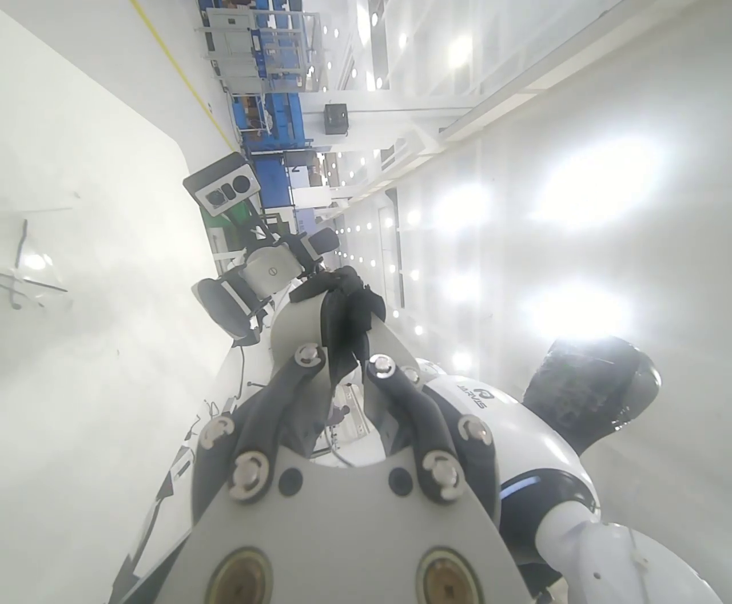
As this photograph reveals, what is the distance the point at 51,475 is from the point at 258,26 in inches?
221.09

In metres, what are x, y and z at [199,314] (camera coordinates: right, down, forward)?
(-0.366, 0.036, 0.614)

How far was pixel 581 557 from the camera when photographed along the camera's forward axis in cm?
31.3

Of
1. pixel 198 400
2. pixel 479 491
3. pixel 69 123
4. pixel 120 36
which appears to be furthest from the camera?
pixel 120 36

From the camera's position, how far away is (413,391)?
0.271ft

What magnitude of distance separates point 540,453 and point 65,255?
69.6 centimetres

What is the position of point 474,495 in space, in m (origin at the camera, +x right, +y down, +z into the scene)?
(0.028, 0.044, 0.057)

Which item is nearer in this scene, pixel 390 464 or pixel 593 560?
pixel 390 464

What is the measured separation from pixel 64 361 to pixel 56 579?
19.0 centimetres

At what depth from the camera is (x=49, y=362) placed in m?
0.252

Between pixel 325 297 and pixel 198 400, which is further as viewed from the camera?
pixel 198 400

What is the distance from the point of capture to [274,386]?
81 mm

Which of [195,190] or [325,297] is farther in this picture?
[195,190]

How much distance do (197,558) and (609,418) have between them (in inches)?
27.03

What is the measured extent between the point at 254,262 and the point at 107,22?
2.577 m

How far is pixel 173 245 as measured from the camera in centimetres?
54.9

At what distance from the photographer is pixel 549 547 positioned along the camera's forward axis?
347 mm

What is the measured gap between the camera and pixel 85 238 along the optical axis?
0.323m

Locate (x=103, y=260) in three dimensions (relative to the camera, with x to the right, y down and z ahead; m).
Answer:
(-0.338, -0.054, 0.347)

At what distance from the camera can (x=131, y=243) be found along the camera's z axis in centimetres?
41.4

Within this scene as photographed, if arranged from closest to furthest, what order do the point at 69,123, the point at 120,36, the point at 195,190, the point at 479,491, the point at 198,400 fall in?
the point at 479,491
the point at 195,190
the point at 69,123
the point at 198,400
the point at 120,36

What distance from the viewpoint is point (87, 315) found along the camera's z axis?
305 millimetres

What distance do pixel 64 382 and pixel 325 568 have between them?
1.198 ft
